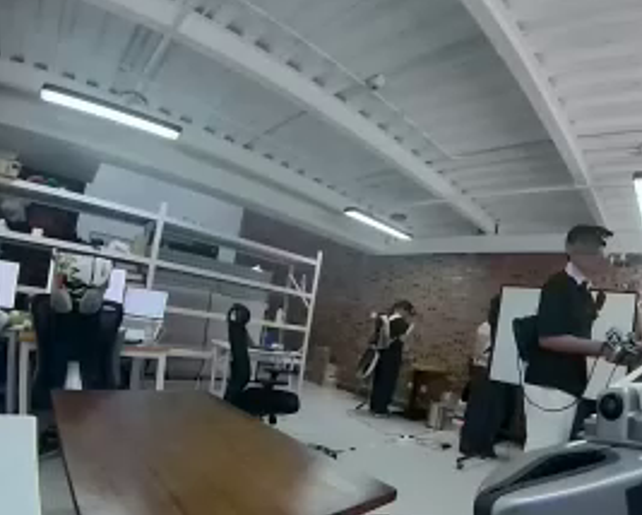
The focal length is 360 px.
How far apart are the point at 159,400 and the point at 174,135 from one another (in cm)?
253.7

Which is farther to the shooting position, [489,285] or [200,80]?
[489,285]

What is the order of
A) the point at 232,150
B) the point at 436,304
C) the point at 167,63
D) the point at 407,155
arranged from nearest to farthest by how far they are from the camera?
the point at 167,63, the point at 407,155, the point at 232,150, the point at 436,304

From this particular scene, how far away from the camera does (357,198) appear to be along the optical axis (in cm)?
507.1

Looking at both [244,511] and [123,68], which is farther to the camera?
[123,68]

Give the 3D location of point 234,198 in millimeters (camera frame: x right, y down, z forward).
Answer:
(-1058, -733, 4598)

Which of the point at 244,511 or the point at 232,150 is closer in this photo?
the point at 244,511

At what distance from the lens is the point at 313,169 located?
4.474m

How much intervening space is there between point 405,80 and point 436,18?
2.157 ft

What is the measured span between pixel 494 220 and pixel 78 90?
4862 mm

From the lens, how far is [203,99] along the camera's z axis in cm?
340.3

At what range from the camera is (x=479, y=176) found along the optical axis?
3.706 meters

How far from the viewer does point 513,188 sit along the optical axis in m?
3.713

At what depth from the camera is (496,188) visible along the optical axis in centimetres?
383.7

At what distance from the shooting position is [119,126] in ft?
12.181

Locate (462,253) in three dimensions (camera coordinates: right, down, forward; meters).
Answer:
(1.918, -0.096, 4.785)

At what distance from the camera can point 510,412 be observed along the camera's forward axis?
3663 millimetres

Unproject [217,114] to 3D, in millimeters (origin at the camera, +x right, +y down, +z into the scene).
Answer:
(-1022, -1417, 3637)

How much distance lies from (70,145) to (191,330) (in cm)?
271.2

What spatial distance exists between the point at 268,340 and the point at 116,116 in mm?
2679

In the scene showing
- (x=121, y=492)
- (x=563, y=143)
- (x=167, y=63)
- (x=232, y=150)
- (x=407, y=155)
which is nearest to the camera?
(x=121, y=492)

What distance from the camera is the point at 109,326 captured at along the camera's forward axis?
1960 mm

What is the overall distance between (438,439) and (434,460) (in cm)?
76.5
